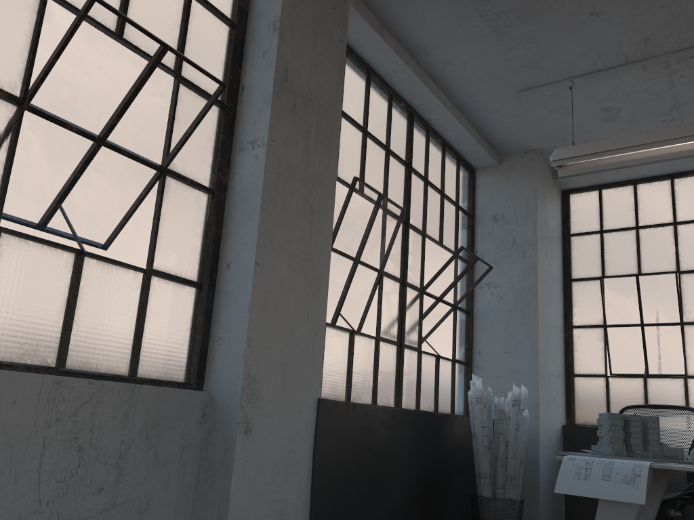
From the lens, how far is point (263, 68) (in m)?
2.92

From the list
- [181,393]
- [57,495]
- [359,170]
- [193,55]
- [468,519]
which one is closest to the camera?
[57,495]

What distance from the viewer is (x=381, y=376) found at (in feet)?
13.0

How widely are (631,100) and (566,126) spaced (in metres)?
0.55

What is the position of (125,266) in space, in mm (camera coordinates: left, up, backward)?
(878, 41, -2378)

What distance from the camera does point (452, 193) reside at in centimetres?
519

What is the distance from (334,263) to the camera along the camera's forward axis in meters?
3.66

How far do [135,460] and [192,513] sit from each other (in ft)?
1.26

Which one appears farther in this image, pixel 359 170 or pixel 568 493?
pixel 359 170

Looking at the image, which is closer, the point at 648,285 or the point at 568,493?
the point at 568,493

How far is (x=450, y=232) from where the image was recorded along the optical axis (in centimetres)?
509

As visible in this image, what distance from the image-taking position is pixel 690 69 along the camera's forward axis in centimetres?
405

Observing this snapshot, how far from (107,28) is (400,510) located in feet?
9.41

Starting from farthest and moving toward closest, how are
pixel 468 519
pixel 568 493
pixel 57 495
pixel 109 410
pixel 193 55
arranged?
pixel 468 519 > pixel 568 493 > pixel 193 55 > pixel 109 410 > pixel 57 495

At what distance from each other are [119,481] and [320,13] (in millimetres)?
2501

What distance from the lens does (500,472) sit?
12.9ft

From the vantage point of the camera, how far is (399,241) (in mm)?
4324

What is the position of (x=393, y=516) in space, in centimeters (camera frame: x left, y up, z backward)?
(-26, -137, -342)

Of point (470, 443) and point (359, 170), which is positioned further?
point (470, 443)

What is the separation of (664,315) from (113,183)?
15.2ft

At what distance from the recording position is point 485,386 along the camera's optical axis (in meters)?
5.07

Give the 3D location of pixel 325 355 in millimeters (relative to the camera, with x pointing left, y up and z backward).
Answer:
(123, -457, -3466)

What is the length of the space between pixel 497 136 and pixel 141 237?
496 inches
